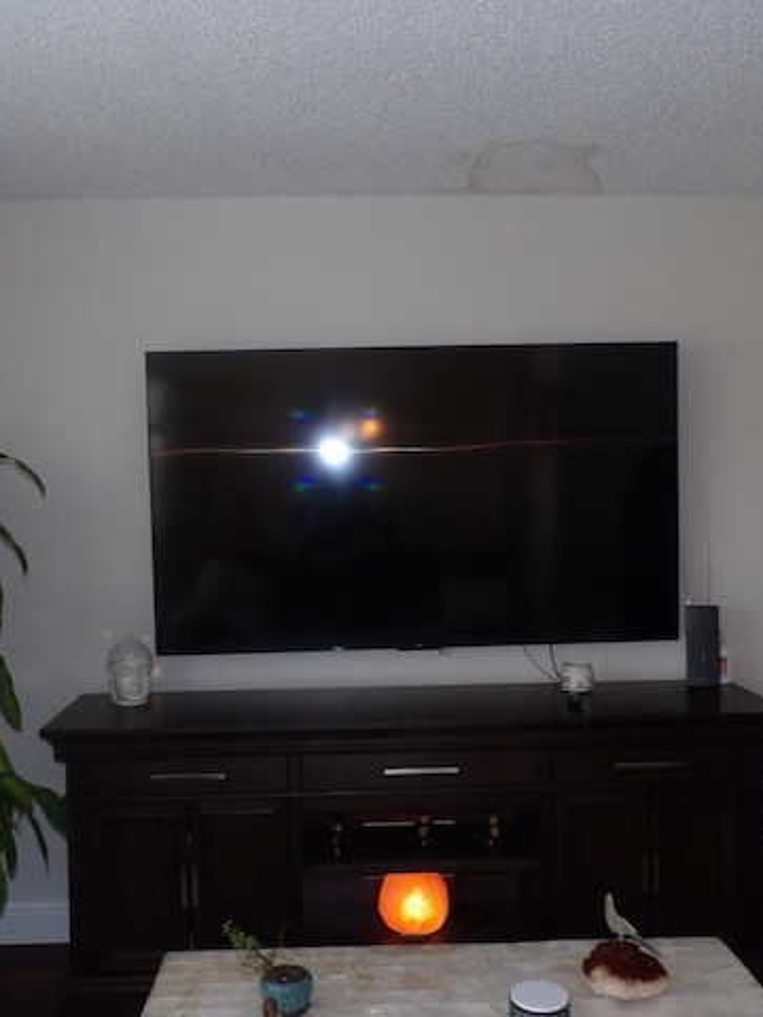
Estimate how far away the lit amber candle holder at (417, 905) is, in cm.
264.8
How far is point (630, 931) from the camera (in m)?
1.895
